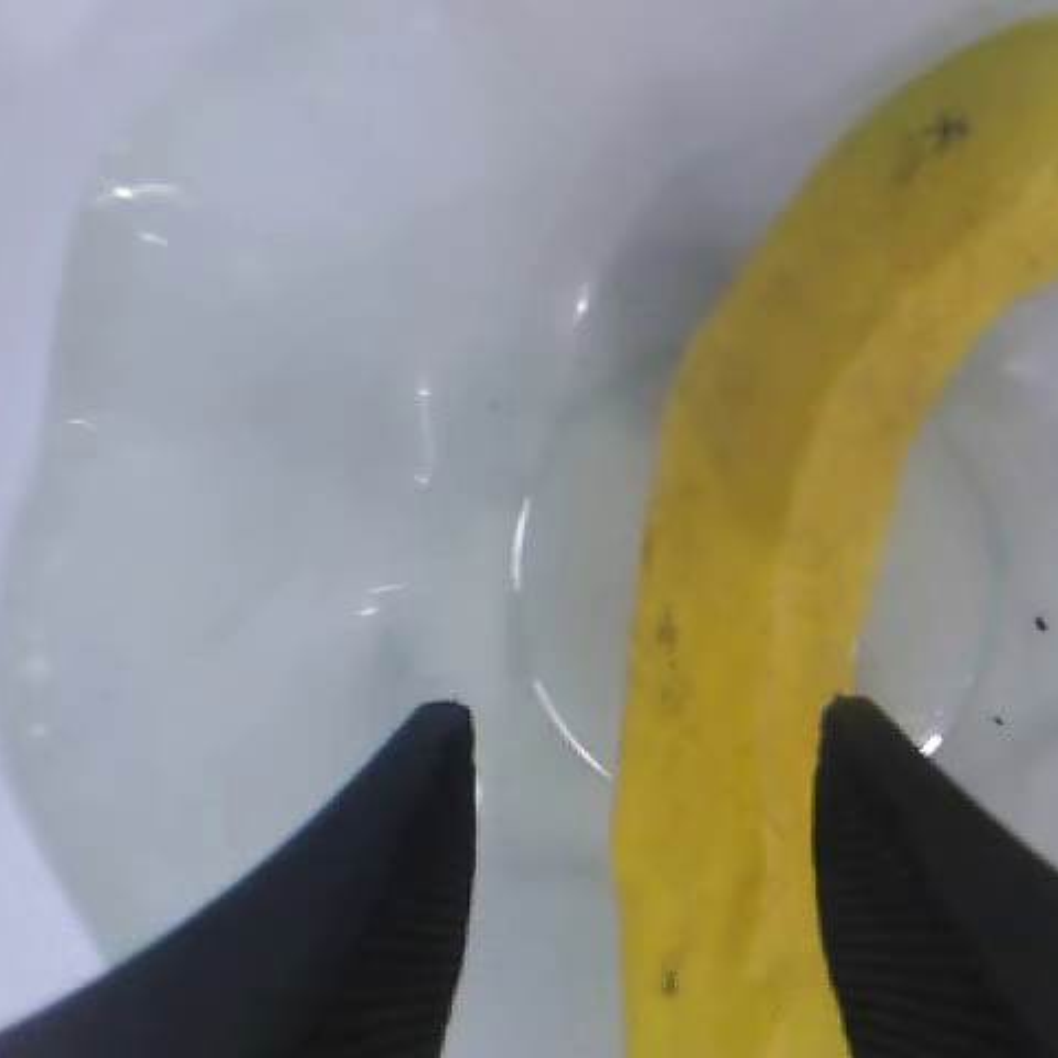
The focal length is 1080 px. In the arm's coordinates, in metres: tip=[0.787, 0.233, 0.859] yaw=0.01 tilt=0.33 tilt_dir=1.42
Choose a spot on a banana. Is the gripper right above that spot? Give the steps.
Banana: at (803, 508)
Going straight down, the gripper lands at: (628, 690)
Offset right in the picture: about 0.024 m
Offset up in the picture: about 0.029 m
Picture right, in the arm's axes = (cos(yaw), sin(yaw)) = (cos(0.01), sin(0.01)) = (1.000, 0.010)
Picture up, in the arm's axes = (-sin(yaw), cos(yaw)) = (-0.010, 1.000)
Move = offset right * picture right + offset up * picture up = 0.024 * (1.000, 0.010) + 0.029 * (-0.010, 1.000) = (0.024, 0.029) m
Goal = tip + move = (0.787, 0.233) + (0.024, 0.029) = (0.811, 0.262) m
Length of the move = sqrt(0.024^2 + 0.029^2) = 0.038 m
Lined up (within 0.02 m)? 0.038 >= 0.02, so no
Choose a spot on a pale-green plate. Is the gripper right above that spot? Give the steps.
Pale-green plate: at (254, 441)
Going straight down, the gripper lands at: (628, 690)
Offset right in the picture: about -0.058 m
Offset up in the picture: about 0.038 m
Picture right, in the arm's axes = (cos(yaw), sin(yaw)) = (cos(0.01), sin(0.01)) = (1.000, 0.010)
Picture up, in the arm's axes = (-sin(yaw), cos(yaw)) = (-0.010, 1.000)
Move = offset right * picture right + offset up * picture up = -0.058 * (1.000, 0.010) + 0.038 * (-0.010, 1.000) = (-0.058, 0.037) m
Goal = tip + move = (0.787, 0.233) + (-0.058, 0.037) = (0.729, 0.270) m
Length of the move = sqrt((-0.058)^2 + 0.037^2) = 0.069 m
Lined up (within 0.02 m)? 0.069 >= 0.02, so no
